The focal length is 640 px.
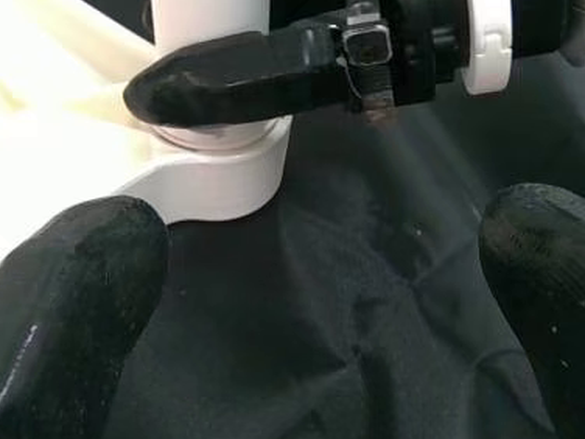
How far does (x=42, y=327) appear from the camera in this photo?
0.063 m

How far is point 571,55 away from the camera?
17.9 cm

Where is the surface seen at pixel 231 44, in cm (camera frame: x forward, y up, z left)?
(16.9, 4.8, 1.7)

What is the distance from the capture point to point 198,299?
0.197m

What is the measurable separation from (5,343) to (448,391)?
0.478ft

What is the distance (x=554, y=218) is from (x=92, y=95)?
0.181 metres

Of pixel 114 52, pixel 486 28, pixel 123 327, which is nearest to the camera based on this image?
pixel 123 327

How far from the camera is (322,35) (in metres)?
0.163

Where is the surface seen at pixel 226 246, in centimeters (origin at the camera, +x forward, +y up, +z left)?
(21.0, -0.9, 2.2)

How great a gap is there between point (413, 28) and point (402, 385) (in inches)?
3.86

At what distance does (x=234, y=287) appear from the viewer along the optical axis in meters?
0.201

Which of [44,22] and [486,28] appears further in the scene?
[44,22]

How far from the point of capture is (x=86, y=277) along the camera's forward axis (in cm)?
7.2

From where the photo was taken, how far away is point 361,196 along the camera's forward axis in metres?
0.230

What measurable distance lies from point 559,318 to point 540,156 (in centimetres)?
19.2

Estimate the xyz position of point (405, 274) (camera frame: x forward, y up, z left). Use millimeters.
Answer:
(208, -18, -36)

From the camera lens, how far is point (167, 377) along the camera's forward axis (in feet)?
0.591

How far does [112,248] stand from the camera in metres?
0.080

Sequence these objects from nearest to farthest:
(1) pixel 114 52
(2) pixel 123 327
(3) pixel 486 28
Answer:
(2) pixel 123 327 → (3) pixel 486 28 → (1) pixel 114 52

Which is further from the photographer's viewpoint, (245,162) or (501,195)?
(245,162)

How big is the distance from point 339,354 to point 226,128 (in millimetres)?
74

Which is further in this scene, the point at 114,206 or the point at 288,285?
the point at 288,285

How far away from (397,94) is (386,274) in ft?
0.200
